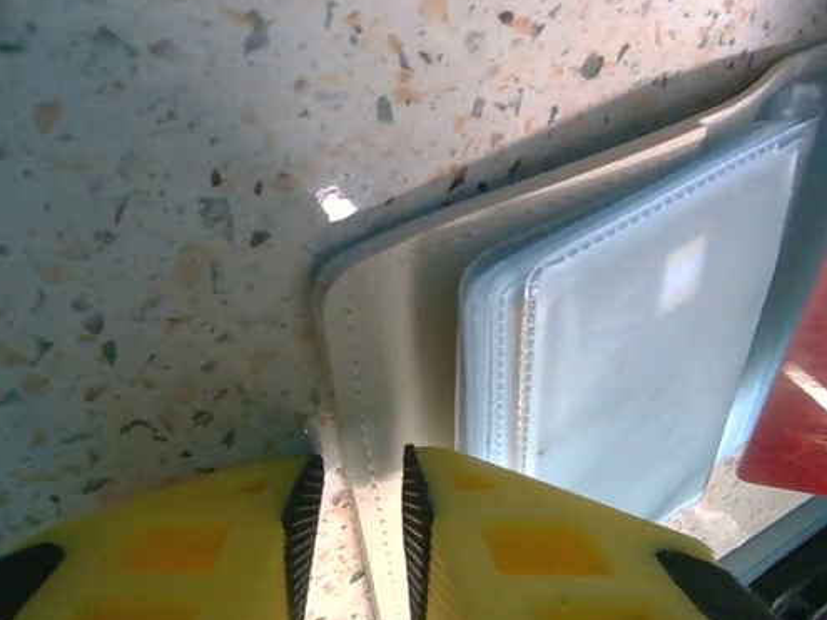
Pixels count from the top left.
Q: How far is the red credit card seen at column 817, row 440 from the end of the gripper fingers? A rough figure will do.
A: 4 in.
